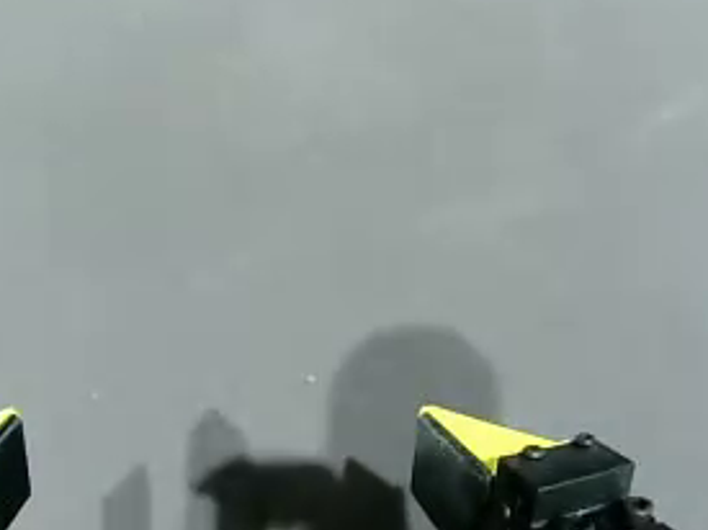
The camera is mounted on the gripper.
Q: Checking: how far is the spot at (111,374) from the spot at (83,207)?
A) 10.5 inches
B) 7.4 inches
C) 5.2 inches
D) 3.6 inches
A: D)
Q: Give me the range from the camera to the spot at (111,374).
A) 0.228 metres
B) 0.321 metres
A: A)
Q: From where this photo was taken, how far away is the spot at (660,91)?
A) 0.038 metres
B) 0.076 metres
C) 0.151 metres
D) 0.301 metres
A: D)
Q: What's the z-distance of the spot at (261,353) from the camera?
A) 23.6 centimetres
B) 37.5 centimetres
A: A)
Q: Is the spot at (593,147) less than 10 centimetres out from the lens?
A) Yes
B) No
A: B)
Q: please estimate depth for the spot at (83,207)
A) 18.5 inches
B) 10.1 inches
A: B)
